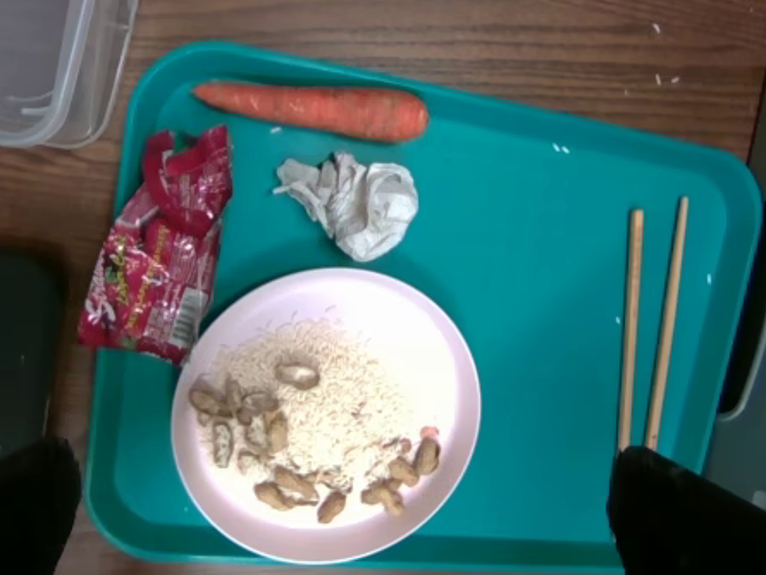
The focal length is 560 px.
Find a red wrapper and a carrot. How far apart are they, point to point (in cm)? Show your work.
Red wrapper: at (150, 291), depth ≈ 30.1 cm
Carrot: at (381, 114), depth ≈ 30.6 cm
Difference across the image ≈ 15.8 cm
Depth difference = 30.6 - 30.1 = 0.5 cm
Straight-line distance = sqrt(difference across the image^2 + depth difference^2) = sqrt(15.8^2 + 0.5^2) = 15.8 cm
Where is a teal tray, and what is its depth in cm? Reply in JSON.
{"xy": [510, 252], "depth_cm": 36.1}
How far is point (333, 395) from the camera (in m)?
0.338
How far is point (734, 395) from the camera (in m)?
0.382
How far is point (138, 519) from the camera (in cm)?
33.9
